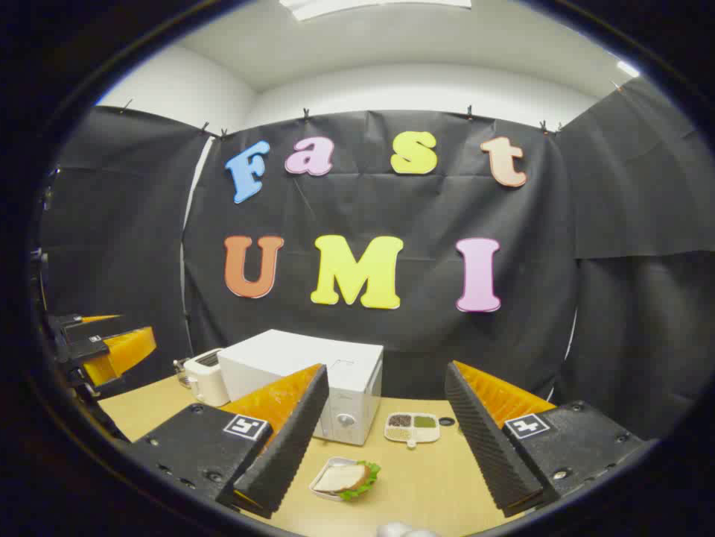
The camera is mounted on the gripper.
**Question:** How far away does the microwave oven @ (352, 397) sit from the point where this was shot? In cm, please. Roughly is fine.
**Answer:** 44

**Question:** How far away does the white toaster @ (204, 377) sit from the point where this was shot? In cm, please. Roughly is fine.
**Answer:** 51

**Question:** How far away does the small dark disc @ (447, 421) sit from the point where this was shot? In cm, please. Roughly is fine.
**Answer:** 54

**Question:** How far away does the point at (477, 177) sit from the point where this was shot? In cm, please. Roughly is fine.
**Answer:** 80

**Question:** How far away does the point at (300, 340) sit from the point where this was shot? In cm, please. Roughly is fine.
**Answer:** 74

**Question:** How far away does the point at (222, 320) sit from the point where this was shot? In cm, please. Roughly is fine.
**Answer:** 105

